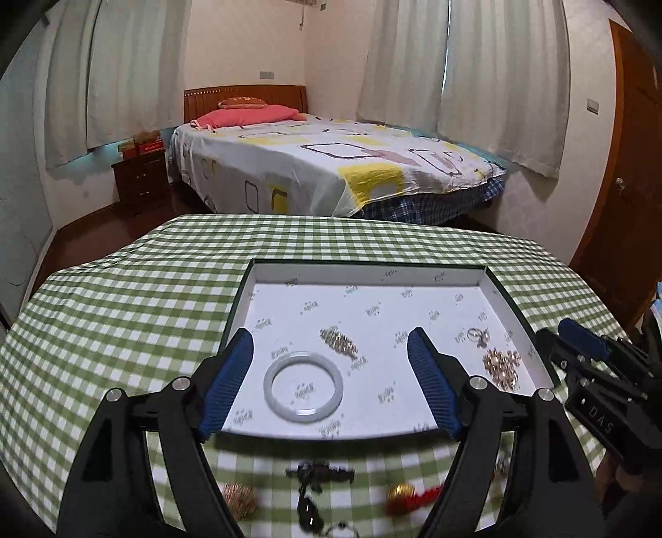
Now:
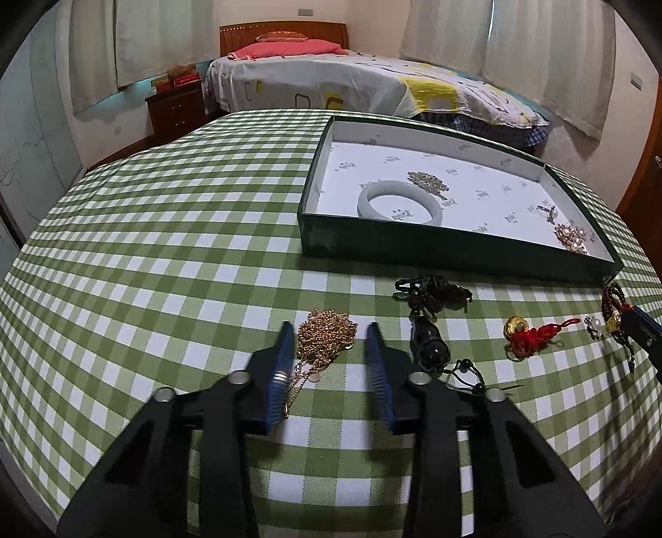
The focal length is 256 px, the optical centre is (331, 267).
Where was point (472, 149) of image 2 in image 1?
[400, 273]
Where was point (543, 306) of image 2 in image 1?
[442, 462]
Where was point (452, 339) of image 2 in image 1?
[333, 508]
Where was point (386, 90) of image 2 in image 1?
[325, 187]
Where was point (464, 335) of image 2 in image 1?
[345, 503]
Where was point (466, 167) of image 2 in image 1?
[392, 296]
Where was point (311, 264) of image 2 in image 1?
[224, 445]
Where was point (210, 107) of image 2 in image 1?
[174, 176]
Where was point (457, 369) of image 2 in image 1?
[334, 528]
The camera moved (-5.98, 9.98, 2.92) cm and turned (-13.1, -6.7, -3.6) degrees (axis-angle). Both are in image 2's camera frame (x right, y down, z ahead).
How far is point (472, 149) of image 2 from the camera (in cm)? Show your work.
Same point in image 1: (400, 273)
Lens distortion: too large to triangulate
Depth ~ 27.8 cm
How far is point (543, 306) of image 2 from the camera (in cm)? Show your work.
Same point in image 1: (442, 462)
Lens distortion: too large to triangulate
Depth ~ 14.3 cm
